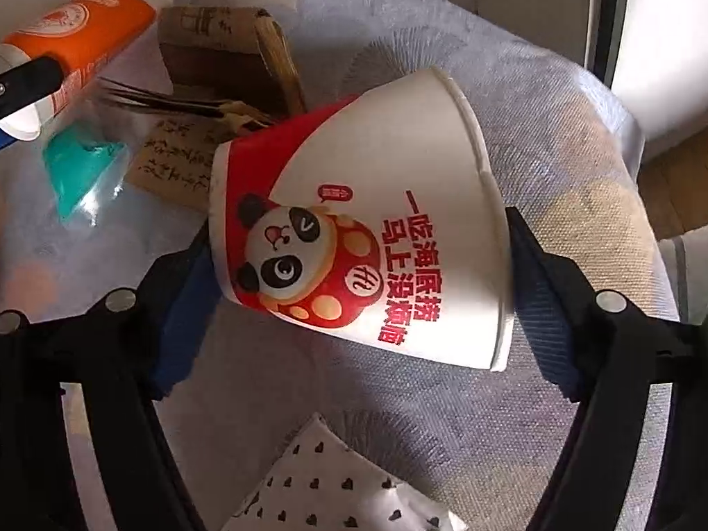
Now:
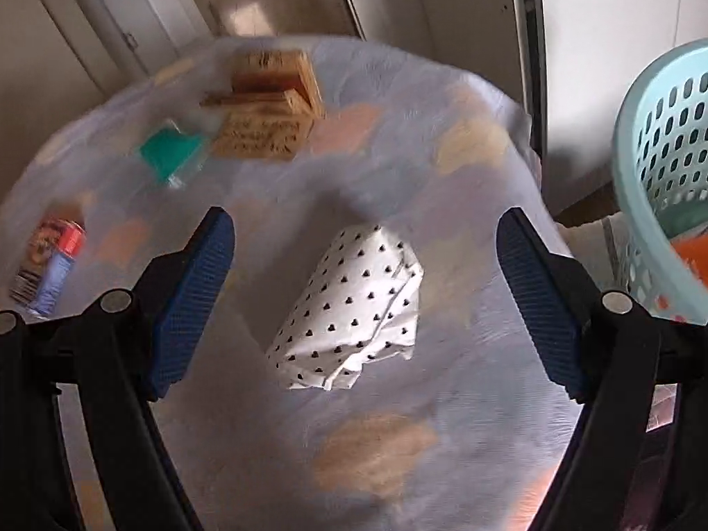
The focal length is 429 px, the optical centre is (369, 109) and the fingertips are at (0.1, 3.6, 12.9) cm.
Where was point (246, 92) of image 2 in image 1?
[184, 75]
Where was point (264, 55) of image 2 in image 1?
[204, 15]
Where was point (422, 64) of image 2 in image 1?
[498, 43]
